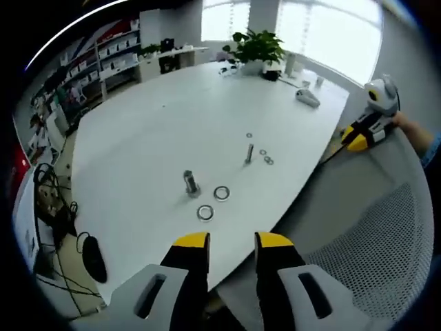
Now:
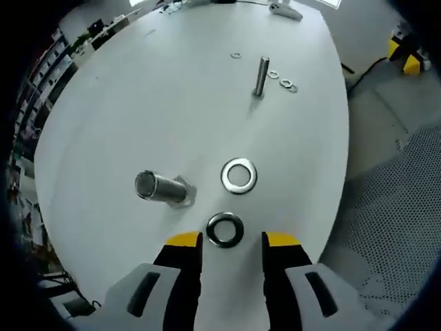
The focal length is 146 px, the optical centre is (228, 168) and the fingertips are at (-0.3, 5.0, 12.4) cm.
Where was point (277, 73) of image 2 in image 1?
[266, 152]
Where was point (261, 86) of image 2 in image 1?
[249, 158]
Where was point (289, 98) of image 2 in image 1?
[265, 168]
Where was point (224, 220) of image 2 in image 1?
[207, 206]
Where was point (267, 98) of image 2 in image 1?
[252, 165]
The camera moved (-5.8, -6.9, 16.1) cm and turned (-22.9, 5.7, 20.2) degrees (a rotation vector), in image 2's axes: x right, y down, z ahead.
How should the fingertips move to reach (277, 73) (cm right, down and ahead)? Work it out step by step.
Same point in image 1: (266, 152)
Lens distortion: too large to triangulate
Depth by eye ≈ 18.8 cm
Right of the camera ≈ 7.7 cm
Down from the camera ≈ -15.1 cm
From the fingertips = (right, down, depth) - fingertips = (7.7, -15.1, 18.8) - (-0.3, 5.0, 12.4) = (8.0, -20.1, 6.4) cm
If I closed now, would that point be between the fingertips? no
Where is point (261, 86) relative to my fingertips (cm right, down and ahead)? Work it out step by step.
Same point in image 1: (249, 158)
Lens distortion: too large to triangulate
Depth by eye ≈ 15.2 cm
Right of the camera ≈ 3.9 cm
Down from the camera ≈ -9.7 cm
From the fingertips = (right, down, depth) - fingertips = (3.9, -9.7, 15.2) - (-0.3, 5.0, 12.4) = (4.2, -14.7, 2.8) cm
If I closed now, would that point be between the fingertips? no
